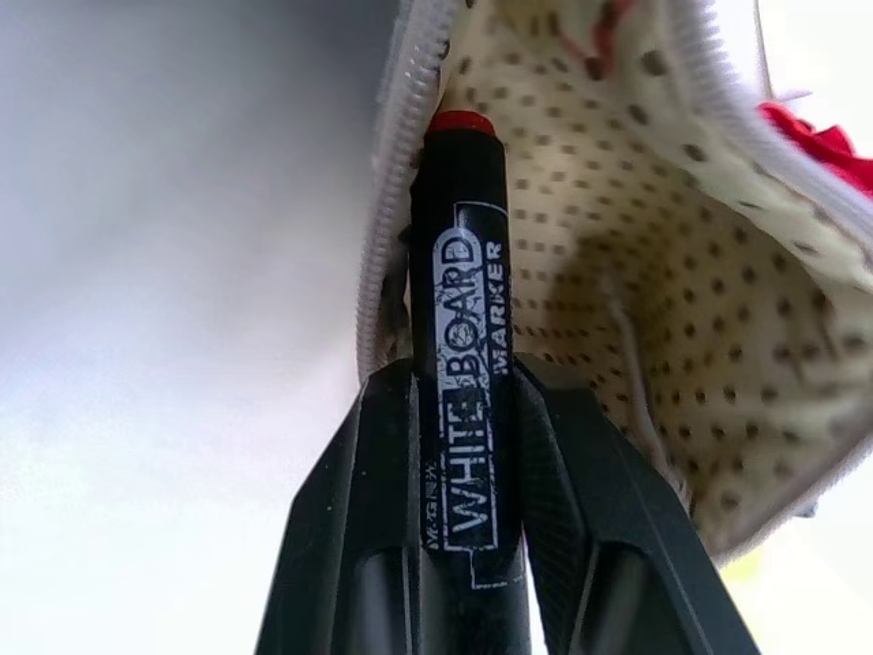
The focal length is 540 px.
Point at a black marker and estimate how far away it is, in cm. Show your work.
Position in the image: (459, 239)
Opposite edges: (419, 385), (512, 382)
Size in pixels = √((512 − 419)² + (385 − 382)²) = 93 px
True size ≈ 1.5 cm
Distance = focal length × true size ÷ size in pixels = 540 × 1.5 ÷ 93 = 8.7 cm
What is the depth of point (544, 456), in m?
0.074
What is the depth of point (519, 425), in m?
0.088
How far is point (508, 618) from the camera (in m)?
0.087
